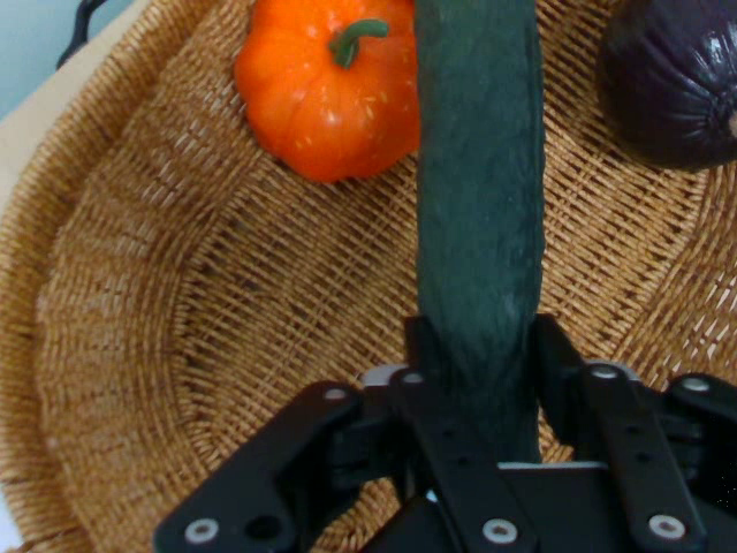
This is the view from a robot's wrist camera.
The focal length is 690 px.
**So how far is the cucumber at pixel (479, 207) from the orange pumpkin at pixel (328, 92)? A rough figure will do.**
Looks like 11 centimetres.

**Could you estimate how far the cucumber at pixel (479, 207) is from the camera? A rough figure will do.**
Approximately 18 centimetres.

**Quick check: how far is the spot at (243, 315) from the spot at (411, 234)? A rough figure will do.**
Roughly 8 centimetres in a straight line.

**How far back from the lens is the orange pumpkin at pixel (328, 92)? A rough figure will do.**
27 centimetres.

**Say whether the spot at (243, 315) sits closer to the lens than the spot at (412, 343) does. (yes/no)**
No

